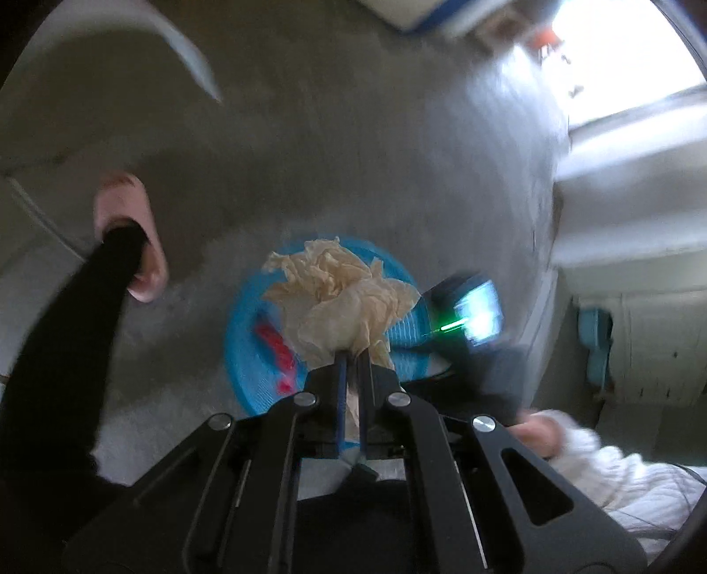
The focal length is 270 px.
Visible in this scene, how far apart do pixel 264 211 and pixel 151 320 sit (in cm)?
31.3

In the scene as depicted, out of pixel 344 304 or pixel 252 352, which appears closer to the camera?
pixel 344 304

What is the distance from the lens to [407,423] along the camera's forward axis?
7.1cm

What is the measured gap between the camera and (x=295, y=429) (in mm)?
68

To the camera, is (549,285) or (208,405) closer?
(208,405)

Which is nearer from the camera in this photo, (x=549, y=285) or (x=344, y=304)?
(x=344, y=304)

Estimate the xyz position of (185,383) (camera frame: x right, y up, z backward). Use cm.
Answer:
(-32.8, -19.3, -41.9)

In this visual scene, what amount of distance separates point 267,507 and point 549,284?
3.633 feet

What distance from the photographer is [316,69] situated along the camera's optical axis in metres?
0.569

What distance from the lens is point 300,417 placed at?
7.4 cm

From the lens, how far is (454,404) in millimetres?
164

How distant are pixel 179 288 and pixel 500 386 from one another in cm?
51.2

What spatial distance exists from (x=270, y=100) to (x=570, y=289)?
1227mm

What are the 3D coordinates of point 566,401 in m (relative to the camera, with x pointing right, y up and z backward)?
(0.972, -0.549, -0.884)

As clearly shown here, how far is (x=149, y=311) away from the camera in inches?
15.77

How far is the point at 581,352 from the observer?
94.9 centimetres

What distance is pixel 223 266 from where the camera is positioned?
1.534ft
